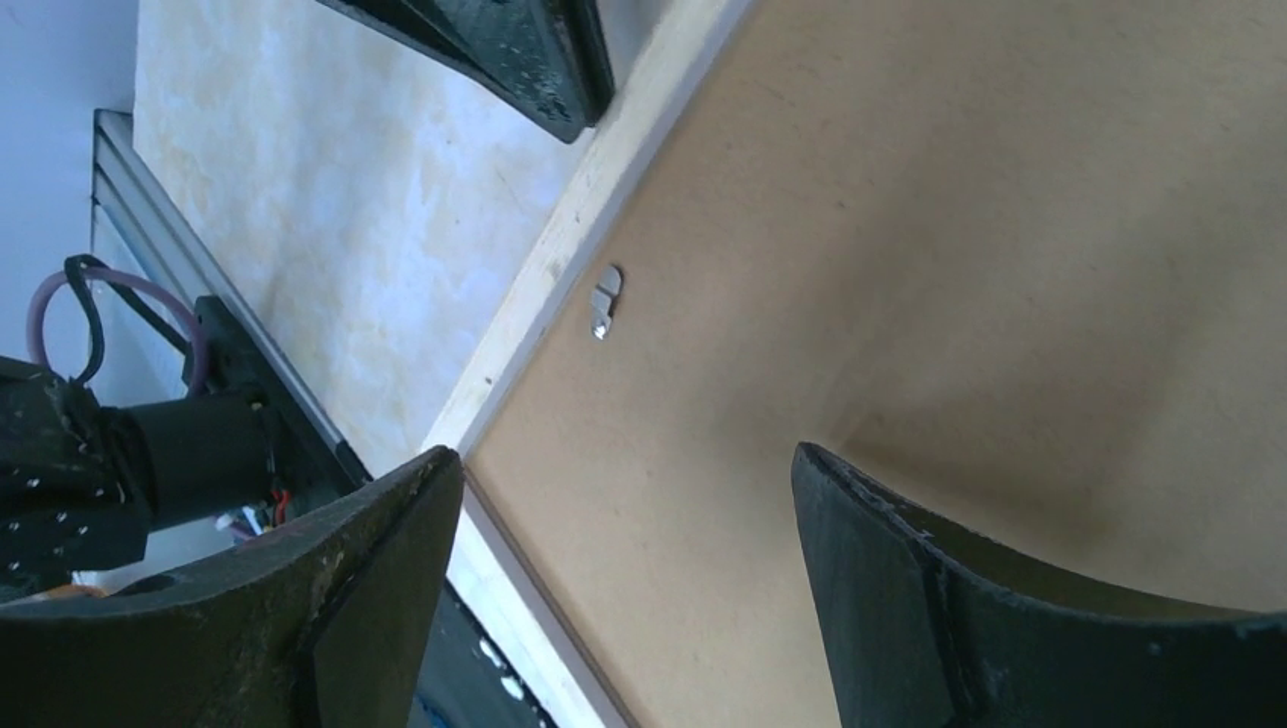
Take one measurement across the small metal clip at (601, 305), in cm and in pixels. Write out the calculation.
Physical span ≈ 2.2 cm
Edges: (593, 336), (613, 266)
Apparent span = √((613 - 593)² + (336 - 266)²) = 73 px
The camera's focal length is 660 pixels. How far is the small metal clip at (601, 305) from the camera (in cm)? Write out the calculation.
Depth = focal length · physical span / apparent span = 660 · 2.2 / 73 = 19.9 cm
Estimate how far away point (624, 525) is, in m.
0.201
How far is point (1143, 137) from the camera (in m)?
0.115
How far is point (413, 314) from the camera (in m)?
0.270
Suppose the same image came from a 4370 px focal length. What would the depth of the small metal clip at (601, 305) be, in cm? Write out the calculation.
Depth = focal length · physical span / apparent span = 4370 · 2.2 / 73 = 131.7 cm
